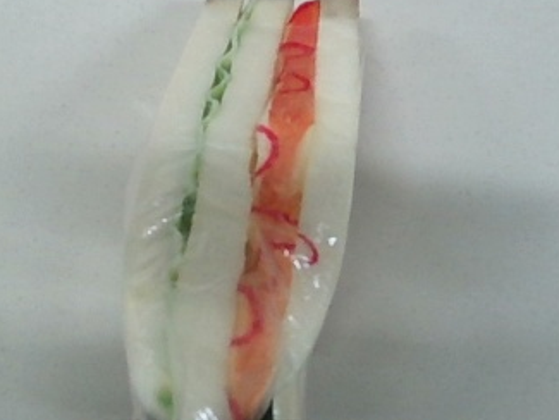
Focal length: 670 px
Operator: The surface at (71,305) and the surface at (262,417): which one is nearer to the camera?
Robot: the surface at (262,417)
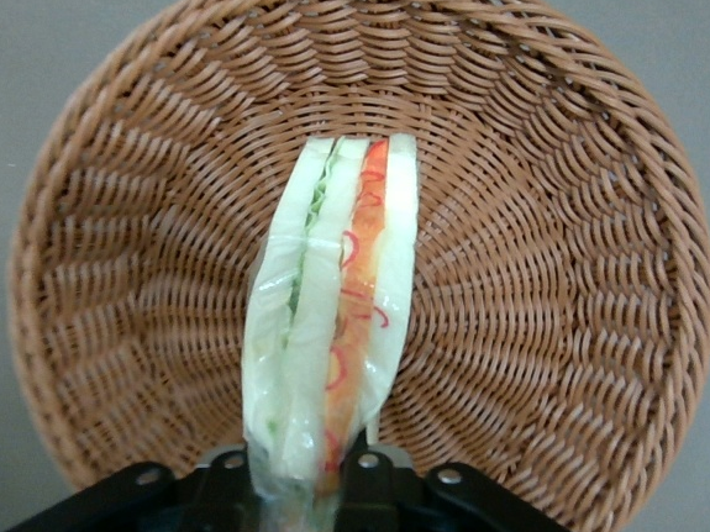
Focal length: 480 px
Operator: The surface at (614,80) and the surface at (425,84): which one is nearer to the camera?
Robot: the surface at (614,80)
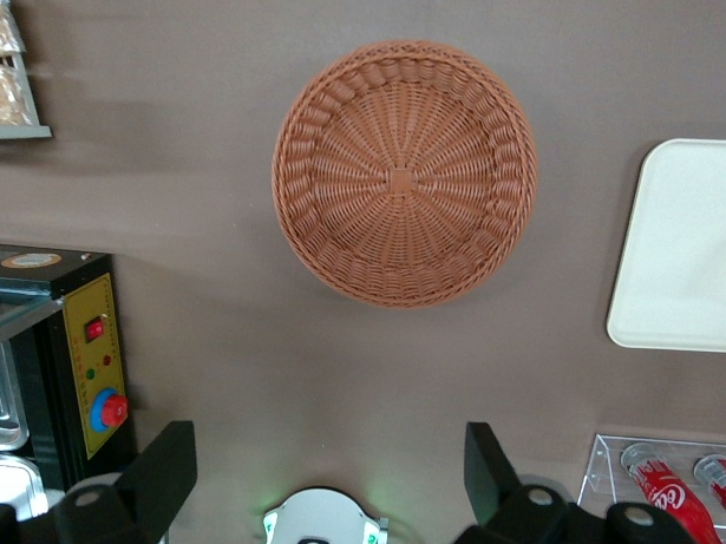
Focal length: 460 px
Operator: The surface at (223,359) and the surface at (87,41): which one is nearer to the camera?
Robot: the surface at (87,41)
